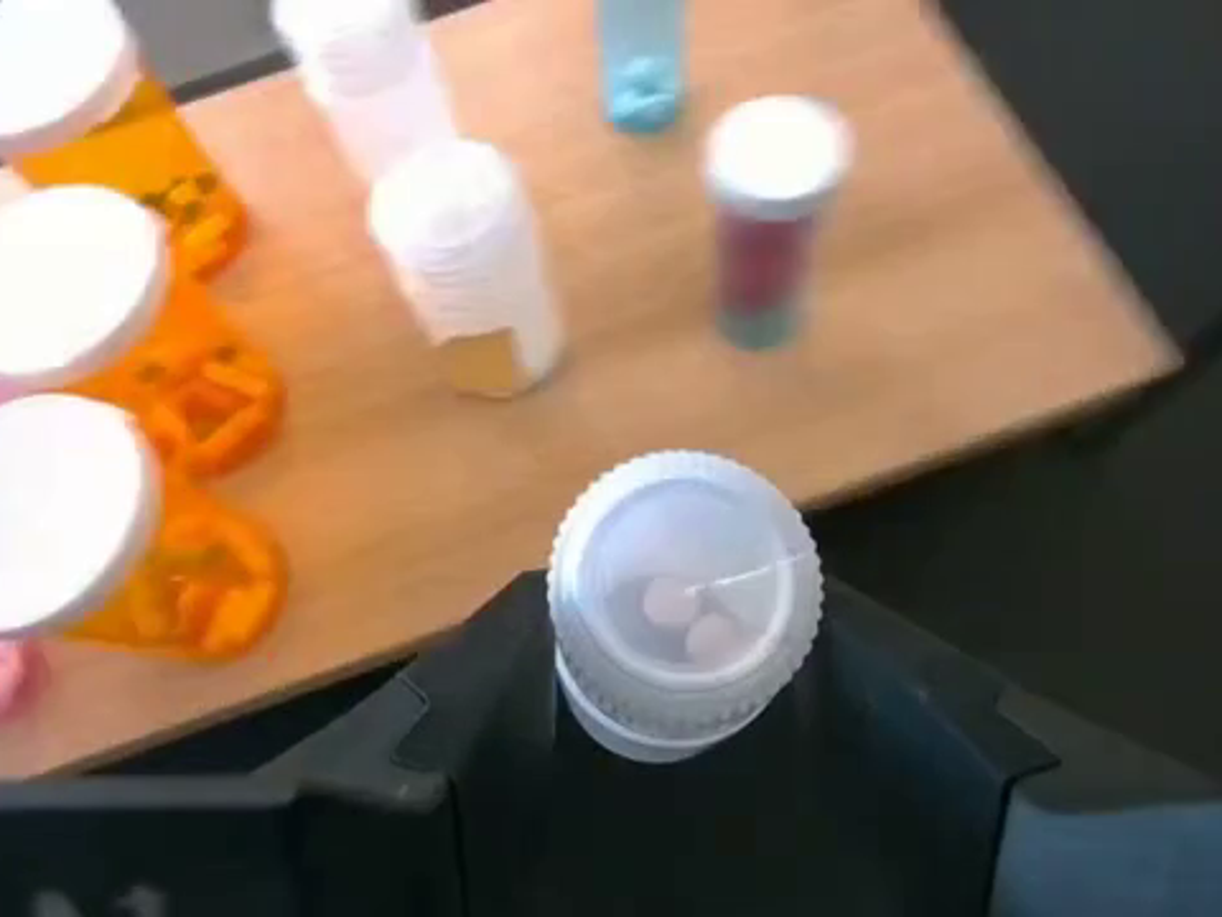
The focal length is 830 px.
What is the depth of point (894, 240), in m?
0.224
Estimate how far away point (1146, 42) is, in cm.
29.5
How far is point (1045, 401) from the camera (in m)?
0.204
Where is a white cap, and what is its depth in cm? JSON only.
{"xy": [29, 510], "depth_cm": 14.5}
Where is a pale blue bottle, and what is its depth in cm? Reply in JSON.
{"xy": [635, 72], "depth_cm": 22.8}
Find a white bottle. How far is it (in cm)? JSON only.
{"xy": [357, 42], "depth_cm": 19.3}
